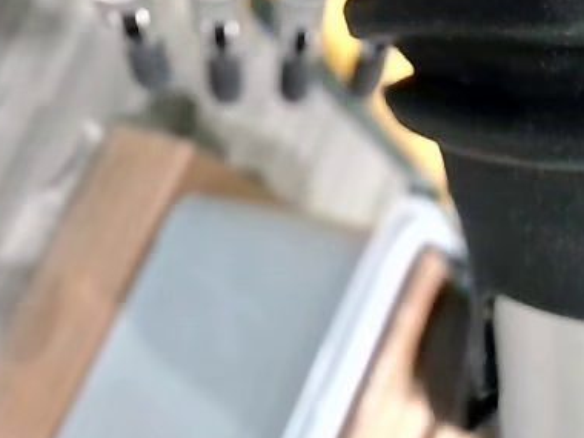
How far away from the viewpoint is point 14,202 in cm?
55.4

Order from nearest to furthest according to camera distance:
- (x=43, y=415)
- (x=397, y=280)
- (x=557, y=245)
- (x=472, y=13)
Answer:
(x=472, y=13) → (x=557, y=245) → (x=397, y=280) → (x=43, y=415)

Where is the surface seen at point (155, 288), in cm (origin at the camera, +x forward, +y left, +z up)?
(49.5, 14.7, -7.4)

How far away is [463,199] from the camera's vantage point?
0.08 metres

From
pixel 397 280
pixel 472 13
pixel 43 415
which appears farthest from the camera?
pixel 43 415

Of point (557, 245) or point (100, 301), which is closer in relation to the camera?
point (557, 245)

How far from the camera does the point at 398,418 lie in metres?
0.37

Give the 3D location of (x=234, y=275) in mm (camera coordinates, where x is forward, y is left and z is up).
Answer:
(434, 54, -53)

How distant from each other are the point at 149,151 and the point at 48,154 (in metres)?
0.14

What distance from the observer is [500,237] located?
0.08m

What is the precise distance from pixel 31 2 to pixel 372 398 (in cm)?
55.0

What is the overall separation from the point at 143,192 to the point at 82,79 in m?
0.18

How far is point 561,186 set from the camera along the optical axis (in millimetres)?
66

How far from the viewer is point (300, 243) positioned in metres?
0.41

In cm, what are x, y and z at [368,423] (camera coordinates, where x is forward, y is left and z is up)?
(34.0, -5.1, -14.0)

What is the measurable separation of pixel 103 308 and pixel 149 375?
113mm

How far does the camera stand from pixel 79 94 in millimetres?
579

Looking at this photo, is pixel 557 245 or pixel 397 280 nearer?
pixel 557 245

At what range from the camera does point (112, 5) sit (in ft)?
0.38

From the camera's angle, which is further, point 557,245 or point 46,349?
point 46,349

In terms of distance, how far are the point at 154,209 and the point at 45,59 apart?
0.24 meters

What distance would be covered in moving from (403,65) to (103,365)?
488 mm

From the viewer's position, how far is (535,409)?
0.10m
